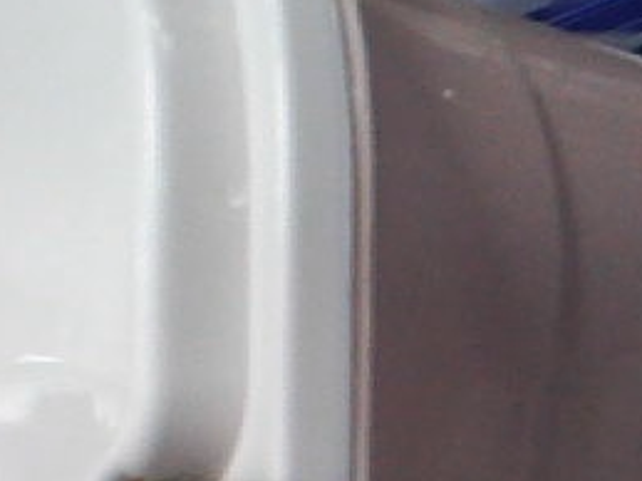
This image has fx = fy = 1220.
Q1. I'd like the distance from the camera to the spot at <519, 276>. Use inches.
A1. Approx. 5.5 inches

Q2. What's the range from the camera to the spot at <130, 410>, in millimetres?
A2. Approx. 115 millimetres

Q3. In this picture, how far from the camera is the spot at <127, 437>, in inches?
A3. Approx. 4.5 inches

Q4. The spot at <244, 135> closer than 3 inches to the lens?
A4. No

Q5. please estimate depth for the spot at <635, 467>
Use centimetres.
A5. Approx. 15.0 centimetres

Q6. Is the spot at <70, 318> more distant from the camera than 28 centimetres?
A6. No

